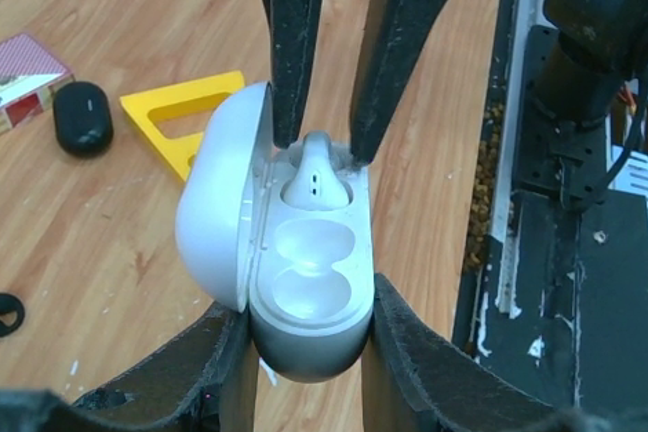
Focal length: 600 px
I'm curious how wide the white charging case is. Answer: Best guess: 4.9 centimetres.
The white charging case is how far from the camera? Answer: Around 11.7 centimetres.
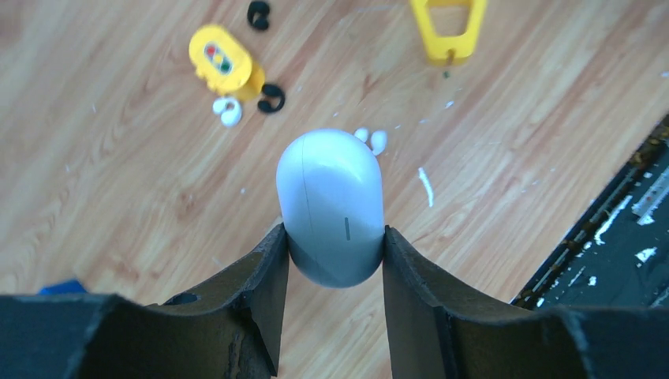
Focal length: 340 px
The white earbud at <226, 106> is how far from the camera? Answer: Around 30.6 centimetres.
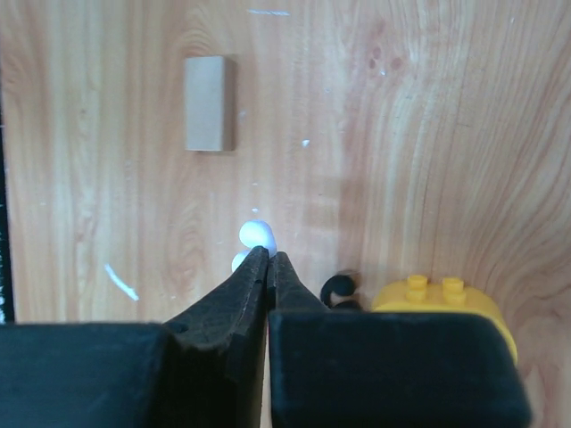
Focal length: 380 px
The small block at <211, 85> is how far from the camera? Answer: Around 20.4 centimetres.
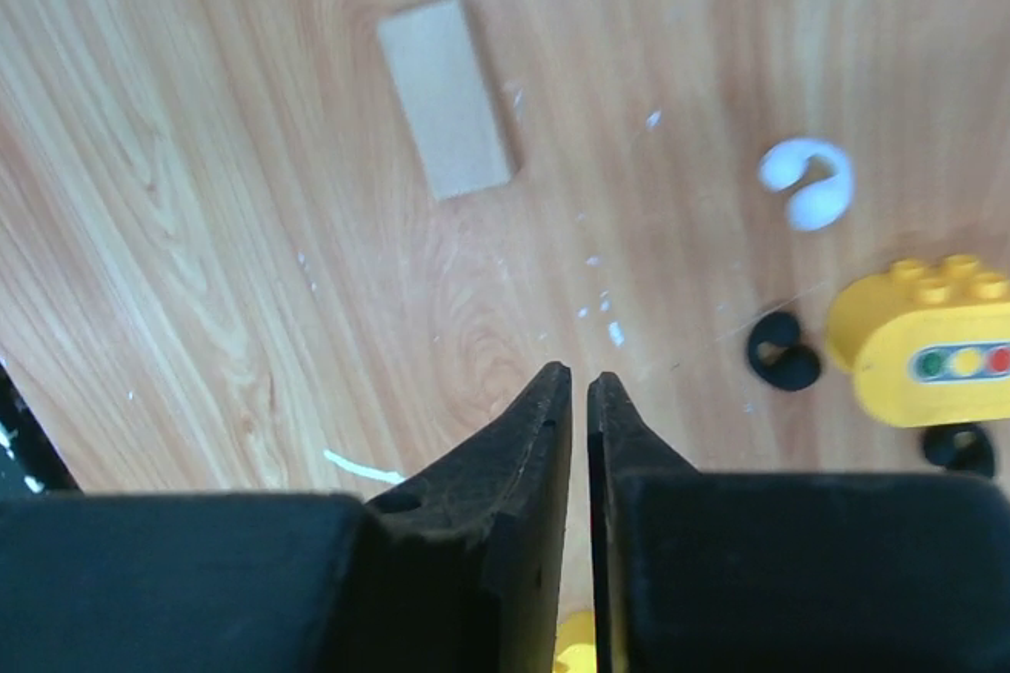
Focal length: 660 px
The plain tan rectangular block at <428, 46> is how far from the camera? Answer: Around 17.5 centimetres.
